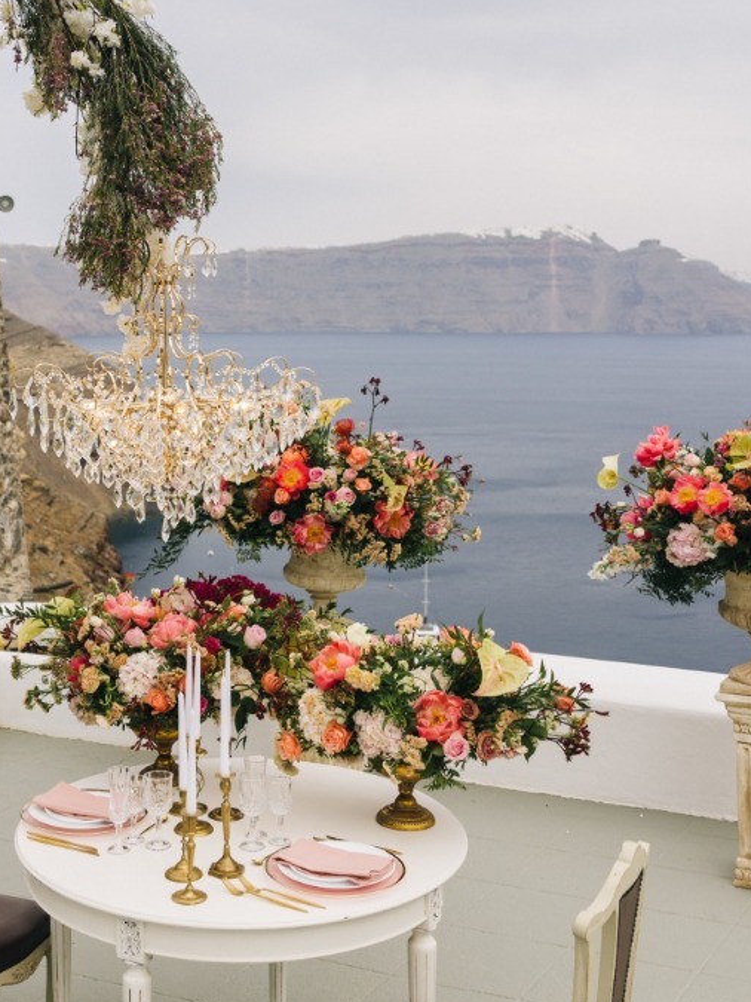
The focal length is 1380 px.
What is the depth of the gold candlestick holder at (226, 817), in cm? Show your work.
Edge pixels: (227, 777), (226, 880)
Physical span ≈ 27.8 cm
Span in pixels = √((227 - 226)² + (880 - 777)²) = 103 px
Depth = focal length × physical span / span in pixels = 1380 × 27.8 / 103 = 372.5 cm
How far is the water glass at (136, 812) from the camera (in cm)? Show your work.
Edge pixels: (139, 768), (137, 845)
Physical span ≈ 22.3 cm
Span in pixels = √((139 - 137)² + (845 - 768)²) = 77 px
Depth = focal length × physical span / span in pixels = 1380 × 22.3 / 77 = 399.7 cm
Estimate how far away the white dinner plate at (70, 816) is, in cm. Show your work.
Edge pixels: (25, 811), (107, 811)
Physical span ≈ 23.8 cm
Span in pixels = 107 - 25 = 82 px
Depth = focal length × physical span / span in pixels = 1380 × 23.8 / 82 = 400.5 cm
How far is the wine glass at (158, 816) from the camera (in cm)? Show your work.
Edge pixels: (159, 770), (156, 852)
Physical span ≈ 24.0 cm
Span in pixels = √((159 - 156)² + (852 - 770)²) = 82 px
Depth = focal length × physical span / span in pixels = 1380 × 24.0 / 82 = 403.9 cm
